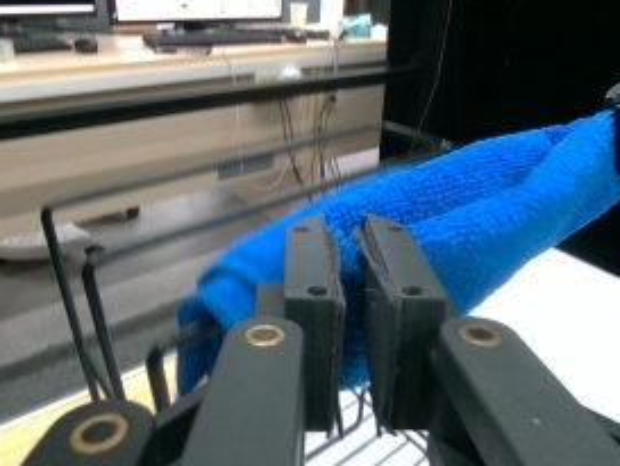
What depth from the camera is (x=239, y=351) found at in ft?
0.21

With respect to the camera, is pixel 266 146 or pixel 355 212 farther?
pixel 266 146

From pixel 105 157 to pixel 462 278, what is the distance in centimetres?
137.3

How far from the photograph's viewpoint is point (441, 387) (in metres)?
0.07

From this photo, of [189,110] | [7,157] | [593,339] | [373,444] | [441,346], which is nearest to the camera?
[441,346]

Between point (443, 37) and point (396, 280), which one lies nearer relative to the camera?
point (396, 280)

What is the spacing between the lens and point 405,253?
89mm

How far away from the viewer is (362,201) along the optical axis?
123 millimetres

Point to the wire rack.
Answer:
(85, 308)

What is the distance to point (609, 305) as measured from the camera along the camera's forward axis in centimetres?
60.1

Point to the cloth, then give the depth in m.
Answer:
[480,205], 0.137 m

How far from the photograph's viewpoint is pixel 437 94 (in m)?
1.50

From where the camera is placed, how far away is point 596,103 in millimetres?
1302

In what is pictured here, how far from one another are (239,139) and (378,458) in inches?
51.02

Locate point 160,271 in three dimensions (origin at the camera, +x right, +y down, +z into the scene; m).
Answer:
(-0.525, 0.135, 1.709)

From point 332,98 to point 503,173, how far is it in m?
1.58

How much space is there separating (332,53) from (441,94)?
1.281 ft

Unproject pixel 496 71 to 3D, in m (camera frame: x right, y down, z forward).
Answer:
(0.569, -0.494, 1.520)

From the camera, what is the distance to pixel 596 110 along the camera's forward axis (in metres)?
1.31
